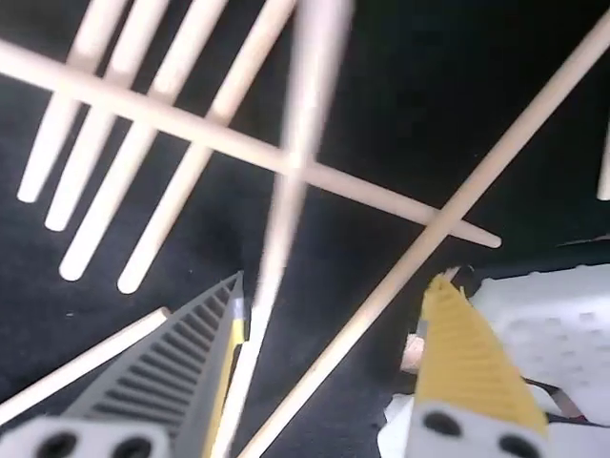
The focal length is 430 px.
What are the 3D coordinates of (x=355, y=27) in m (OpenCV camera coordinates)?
(0.015, -0.048, 0.107)

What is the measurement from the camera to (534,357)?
0.456ft

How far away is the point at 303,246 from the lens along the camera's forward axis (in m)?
0.13

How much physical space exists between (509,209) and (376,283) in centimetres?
4.6

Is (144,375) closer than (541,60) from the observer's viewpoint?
Yes

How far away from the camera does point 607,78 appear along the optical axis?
0.379 feet

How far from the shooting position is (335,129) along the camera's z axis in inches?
4.64

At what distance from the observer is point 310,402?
16.4 centimetres

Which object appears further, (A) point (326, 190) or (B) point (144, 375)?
(A) point (326, 190)

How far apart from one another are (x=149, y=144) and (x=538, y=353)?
13.4cm

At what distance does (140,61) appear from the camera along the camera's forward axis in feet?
0.35

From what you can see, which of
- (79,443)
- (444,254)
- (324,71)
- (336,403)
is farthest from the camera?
(336,403)

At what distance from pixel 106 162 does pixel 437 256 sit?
0.334 ft

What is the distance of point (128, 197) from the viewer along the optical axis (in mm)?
123

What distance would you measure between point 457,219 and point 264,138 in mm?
63

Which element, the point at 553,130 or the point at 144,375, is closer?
the point at 144,375

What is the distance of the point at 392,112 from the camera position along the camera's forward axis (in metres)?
0.12

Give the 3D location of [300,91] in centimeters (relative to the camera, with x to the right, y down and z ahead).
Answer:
(0.2, -3.4, 11.3)

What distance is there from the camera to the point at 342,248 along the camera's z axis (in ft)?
0.44

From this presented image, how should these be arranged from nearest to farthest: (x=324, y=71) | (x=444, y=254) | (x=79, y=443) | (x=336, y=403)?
(x=79, y=443), (x=324, y=71), (x=444, y=254), (x=336, y=403)

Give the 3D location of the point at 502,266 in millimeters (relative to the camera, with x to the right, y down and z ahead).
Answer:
(68, 14, 142)

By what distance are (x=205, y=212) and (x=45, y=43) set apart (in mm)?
57

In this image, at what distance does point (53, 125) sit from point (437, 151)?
0.332 feet
